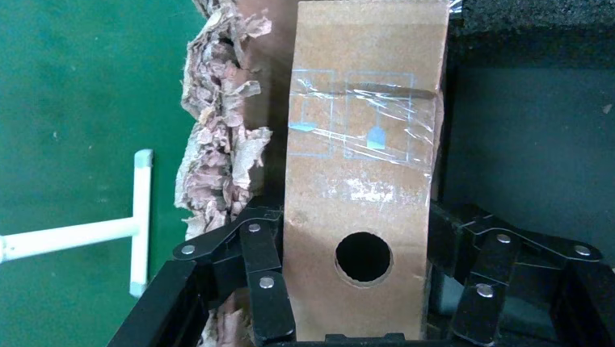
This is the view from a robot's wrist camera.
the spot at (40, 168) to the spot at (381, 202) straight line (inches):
20.5
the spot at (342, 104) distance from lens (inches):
5.2
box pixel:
(366, 164)
